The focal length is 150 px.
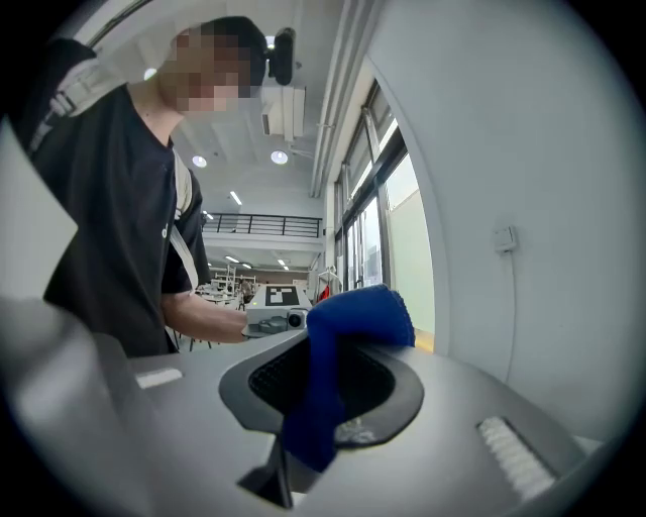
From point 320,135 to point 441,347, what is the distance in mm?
4561

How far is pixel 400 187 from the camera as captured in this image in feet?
4.874

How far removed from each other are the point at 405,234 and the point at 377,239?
1.761ft

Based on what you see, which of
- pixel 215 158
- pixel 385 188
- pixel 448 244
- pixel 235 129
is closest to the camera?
pixel 448 244

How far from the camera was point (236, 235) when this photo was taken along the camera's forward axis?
517.3 centimetres

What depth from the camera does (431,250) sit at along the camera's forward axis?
0.669 m

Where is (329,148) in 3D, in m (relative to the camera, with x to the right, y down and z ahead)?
(0.096, -3.087, 3.822)

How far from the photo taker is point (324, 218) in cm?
495.1

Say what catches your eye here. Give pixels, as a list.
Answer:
- blue cloth [361, 311]

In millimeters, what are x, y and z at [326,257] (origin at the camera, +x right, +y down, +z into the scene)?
(10, 8, 4277)

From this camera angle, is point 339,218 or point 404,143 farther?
point 339,218

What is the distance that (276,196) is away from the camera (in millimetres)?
5885

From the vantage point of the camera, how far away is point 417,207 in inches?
48.15

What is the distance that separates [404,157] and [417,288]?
1.346 metres

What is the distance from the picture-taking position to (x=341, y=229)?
365.0 centimetres

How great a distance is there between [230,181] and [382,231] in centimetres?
625.1

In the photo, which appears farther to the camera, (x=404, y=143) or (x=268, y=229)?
(x=268, y=229)

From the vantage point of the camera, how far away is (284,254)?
250.41 inches
